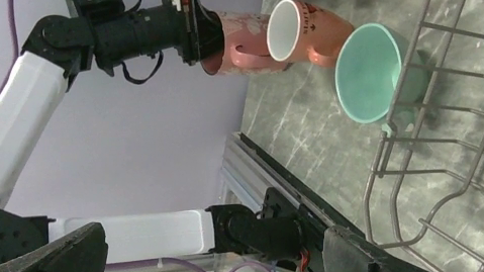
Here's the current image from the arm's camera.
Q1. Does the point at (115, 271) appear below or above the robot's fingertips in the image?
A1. Below.

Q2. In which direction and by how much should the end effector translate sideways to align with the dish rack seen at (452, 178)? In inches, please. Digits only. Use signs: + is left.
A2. -8.3

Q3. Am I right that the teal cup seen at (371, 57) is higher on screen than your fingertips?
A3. Yep.

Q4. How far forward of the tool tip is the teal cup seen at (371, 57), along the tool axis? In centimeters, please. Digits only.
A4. 28.2

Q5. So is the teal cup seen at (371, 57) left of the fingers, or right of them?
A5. right

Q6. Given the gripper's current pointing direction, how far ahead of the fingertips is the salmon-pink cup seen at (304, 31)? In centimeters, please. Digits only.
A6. 32.2

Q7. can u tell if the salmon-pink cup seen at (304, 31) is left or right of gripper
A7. right

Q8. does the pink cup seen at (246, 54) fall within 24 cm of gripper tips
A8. Nope.

